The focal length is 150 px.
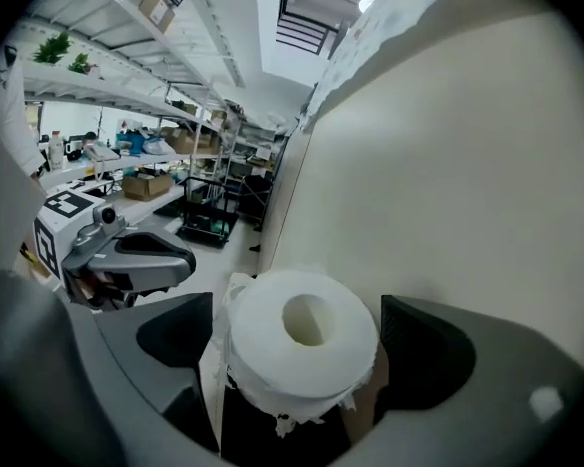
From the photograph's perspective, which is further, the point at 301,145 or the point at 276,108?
the point at 276,108

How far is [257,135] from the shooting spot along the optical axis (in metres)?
2.901

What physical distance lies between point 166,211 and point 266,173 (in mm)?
2258

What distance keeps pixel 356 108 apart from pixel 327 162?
11.7cm

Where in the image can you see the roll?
(304,336)

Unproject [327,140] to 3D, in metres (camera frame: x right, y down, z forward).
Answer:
(0.084, -0.217, 0.312)

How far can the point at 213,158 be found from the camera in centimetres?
218.8

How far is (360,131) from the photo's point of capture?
17.7 cm

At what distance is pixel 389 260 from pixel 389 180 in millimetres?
72

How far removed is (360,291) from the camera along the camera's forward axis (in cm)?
12.8

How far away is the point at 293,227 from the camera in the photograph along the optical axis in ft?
1.513

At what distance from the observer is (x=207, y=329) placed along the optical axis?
0.092 metres

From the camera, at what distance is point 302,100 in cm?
216.3

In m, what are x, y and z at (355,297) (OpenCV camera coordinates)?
(0.052, 0.053, 0.115)

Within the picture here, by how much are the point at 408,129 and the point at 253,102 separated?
146.57 inches

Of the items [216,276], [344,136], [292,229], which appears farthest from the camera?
[216,276]

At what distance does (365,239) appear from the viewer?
139 mm

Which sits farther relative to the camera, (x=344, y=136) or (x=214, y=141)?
(x=214, y=141)
